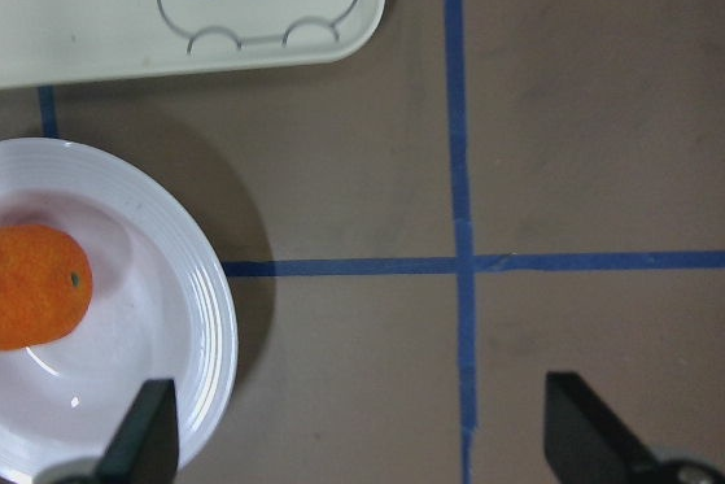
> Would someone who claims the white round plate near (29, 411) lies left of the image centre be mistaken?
no
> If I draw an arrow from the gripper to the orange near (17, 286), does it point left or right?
left
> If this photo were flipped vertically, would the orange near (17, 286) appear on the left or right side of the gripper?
left
